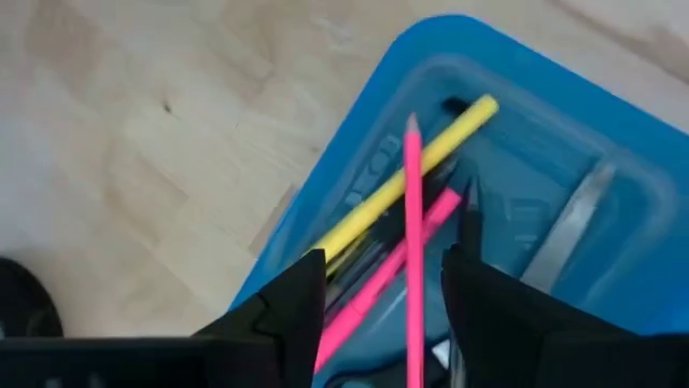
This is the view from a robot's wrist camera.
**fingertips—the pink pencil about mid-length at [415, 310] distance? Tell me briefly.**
My estimate: 2.0 inches.

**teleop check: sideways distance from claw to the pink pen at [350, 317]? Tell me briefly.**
0.3 inches to the left, approximately.

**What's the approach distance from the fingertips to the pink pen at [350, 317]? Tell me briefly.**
I'd say 1.7 inches.

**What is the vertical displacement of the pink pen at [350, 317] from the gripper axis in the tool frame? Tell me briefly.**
Shift 2.2 inches down to line up.

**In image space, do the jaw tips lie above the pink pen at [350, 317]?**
Yes.

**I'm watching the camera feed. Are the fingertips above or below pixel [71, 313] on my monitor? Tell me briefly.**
The fingertips appear above pixel [71, 313] in the picture.

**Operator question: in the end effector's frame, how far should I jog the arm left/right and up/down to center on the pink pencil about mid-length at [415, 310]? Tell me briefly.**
Shift 0.7 inches to the right and 1.6 inches down.

